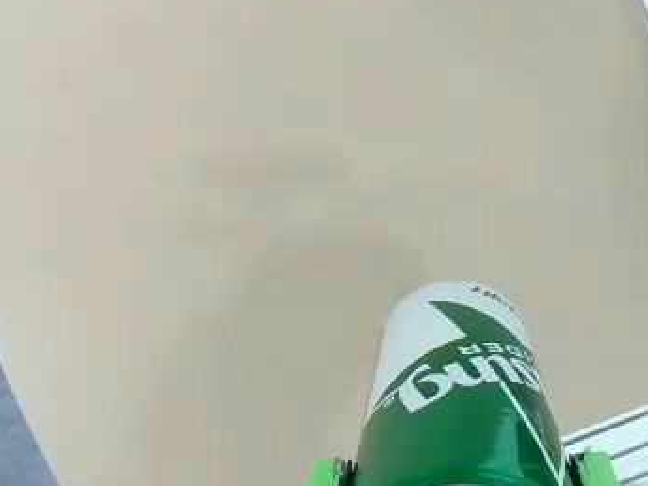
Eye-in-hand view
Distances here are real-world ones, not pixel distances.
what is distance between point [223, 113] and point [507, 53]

17.9cm

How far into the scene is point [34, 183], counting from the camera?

44.9cm

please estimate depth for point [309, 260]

42.8cm

